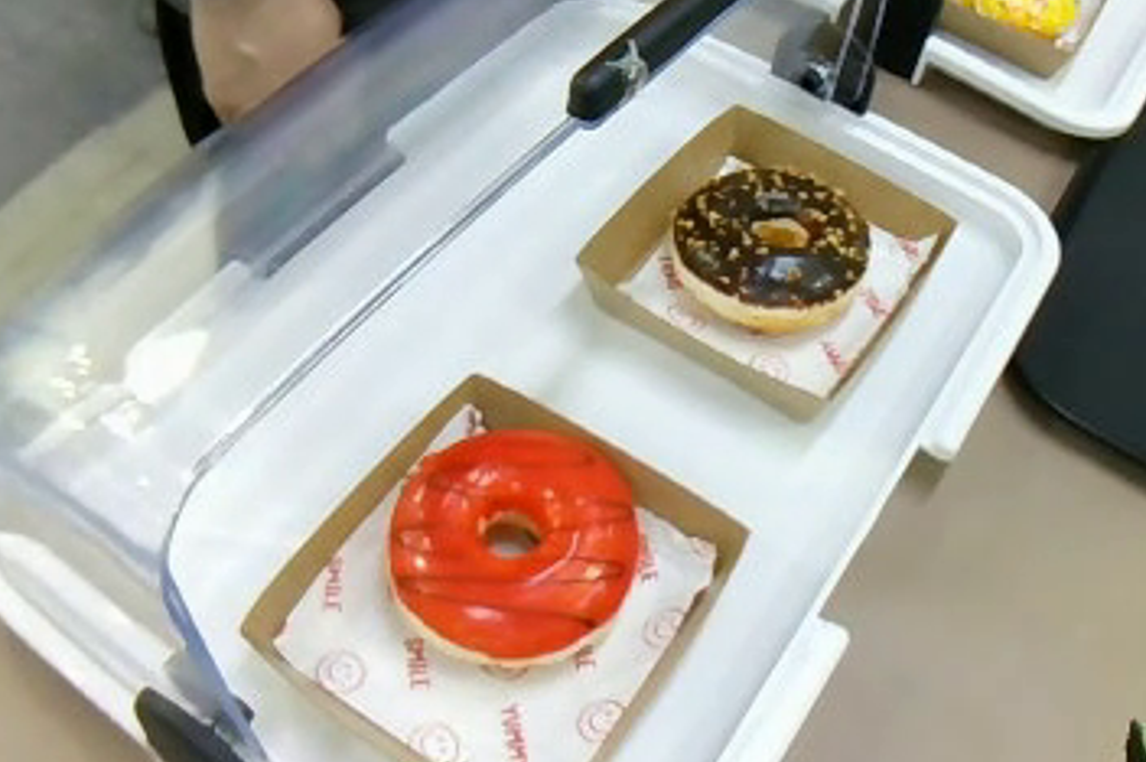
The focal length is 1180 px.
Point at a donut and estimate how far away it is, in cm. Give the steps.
Position in the image: (516, 535)
Edge pixels: (389, 550), (639, 550)
Size in the image = 639 - 389 = 250 px
Physical size ~ 9.1 cm
Depth = focal length * physical size / size in the image = 1180 * 9.1 / 250 = 43.0 cm
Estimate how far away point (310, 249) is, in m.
0.322
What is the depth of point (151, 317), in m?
0.295
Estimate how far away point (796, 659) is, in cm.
42.6
